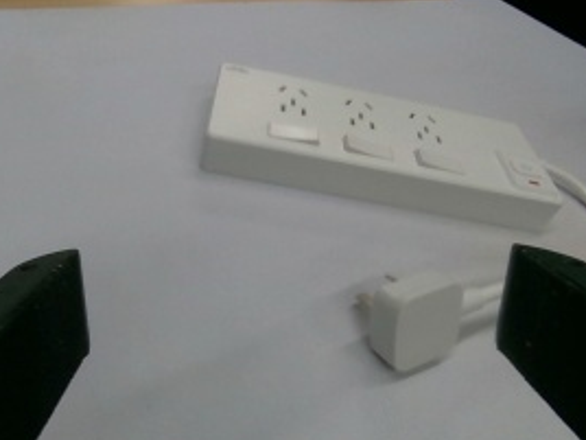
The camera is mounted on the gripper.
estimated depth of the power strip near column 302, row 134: 0.27 metres
